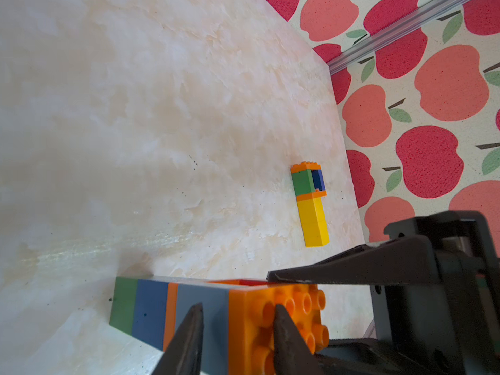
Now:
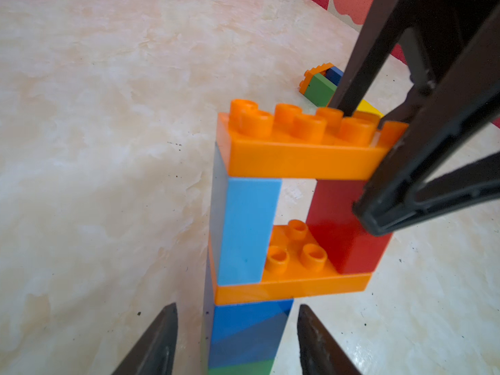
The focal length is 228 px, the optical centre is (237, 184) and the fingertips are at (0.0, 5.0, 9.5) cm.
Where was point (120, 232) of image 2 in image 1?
[121, 221]
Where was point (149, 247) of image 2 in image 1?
[137, 248]
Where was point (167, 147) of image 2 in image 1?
[187, 160]
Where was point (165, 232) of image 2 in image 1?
[154, 240]
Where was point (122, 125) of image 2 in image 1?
[162, 113]
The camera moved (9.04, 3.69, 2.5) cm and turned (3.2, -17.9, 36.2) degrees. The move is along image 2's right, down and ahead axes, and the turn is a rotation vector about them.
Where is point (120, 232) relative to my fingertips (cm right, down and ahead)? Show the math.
In image 1: (121, 221)
Lens distortion: small
With the camera's turn undone = (121, 221) rotated by (-3.2, 17.9, -36.2) degrees = (239, 267)
Parallax in x = 239 − 120 = 119 px
Pixels from centre = 239 − 237 = 2 px
Depth = (focal length × move right − pixels from centre × move ahead) / parallax = (228 × 9.04 − 2 × 2.5) / 119 = (2061.12 − 5) / 119 = 2056.12 / 119 = 17.3 cm
Right of the camera ≈ -8.8 cm
Down from the camera ≈ 3.3 cm
Offset = (right, down, depth) − fingertips = (-8.8, 3.3, 17.3) − (0.0, 5.0, 9.5) = (-8.8, -1.7, 7.8) cm
Between the fingers? no
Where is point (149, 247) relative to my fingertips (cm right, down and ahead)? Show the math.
In image 1: (137, 248)
Lens distortion: small
With the camera's turn undone = (137, 248) rotated by (-3.2, 17.9, -36.2) degrees = (266, 282)
Parallax in x = 266 − 149 = 117 px
Pixels from centre = 266 − 237 = 29 px
Depth = (focal length × move right − pixels from centre × move ahead) / parallax = (228 × 9.04 − 29 × 2.5) / 117 = (2061.12 − 72.5) / 117 = 1988.62 / 117 = 17.0 cm
Right of the camera ≈ -6.5 cm
Down from the camera ≈ 4.4 cm
Offset = (right, down, depth) − fingertips = (-6.5, 4.4, 17.0) − (0.0, 5.0, 9.5) = (-6.5, -0.6, 7.5) cm
Between the fingers? no
